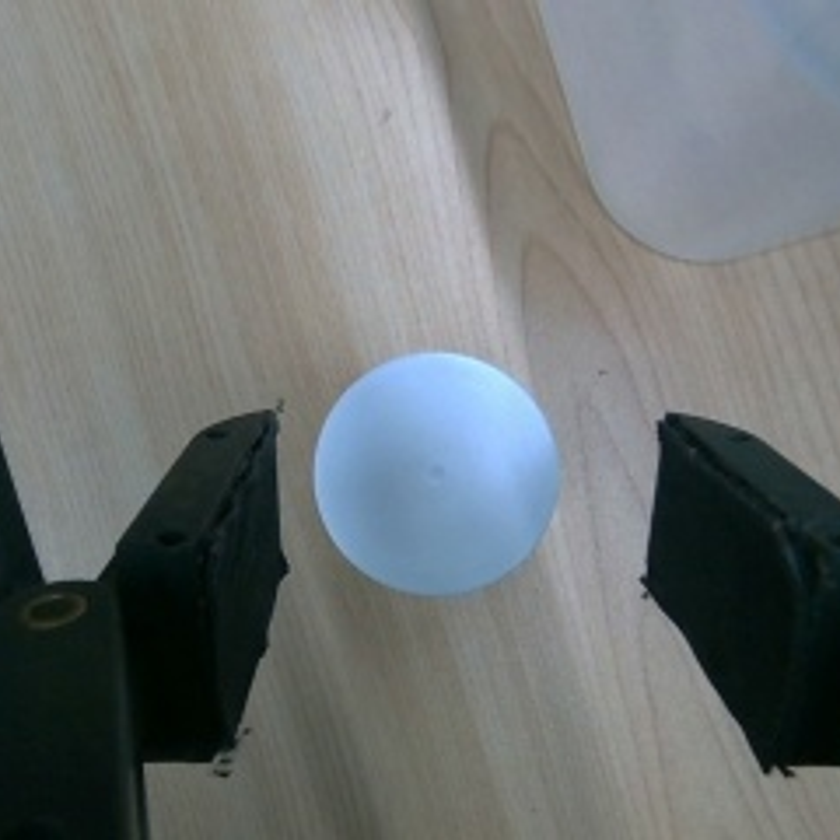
The range from the camera to the white disc is 124 millimetres.
The white disc is roughly 39 millimetres across.
